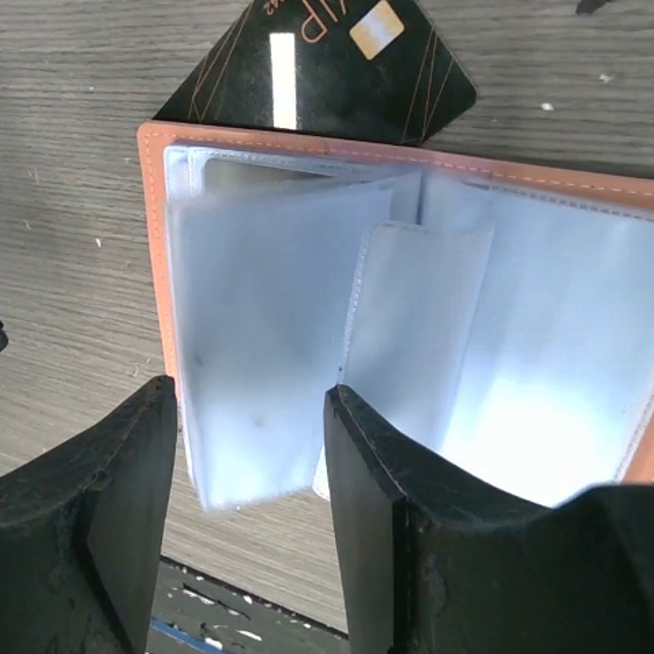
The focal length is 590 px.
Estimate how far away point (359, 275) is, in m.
0.143
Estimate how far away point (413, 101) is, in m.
0.142
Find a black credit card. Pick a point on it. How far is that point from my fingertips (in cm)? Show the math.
Where the fingertips would meet: at (248, 396), depth ≈ 14.9 cm
Black credit card: at (320, 70), depth ≈ 14.8 cm
Ahead = object depth − fingertip depth = 14.8 − 14.9 = -0.1 cm
Right of the fingertips ≈ 1.8 cm
Down from the fingertips ≈ -8.2 cm
Straight-line distance = √(ahead² + right² + down²) = √((-0.1)² + 1.8² + (-8.2)²) = 8.4 cm
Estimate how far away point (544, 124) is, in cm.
13.2
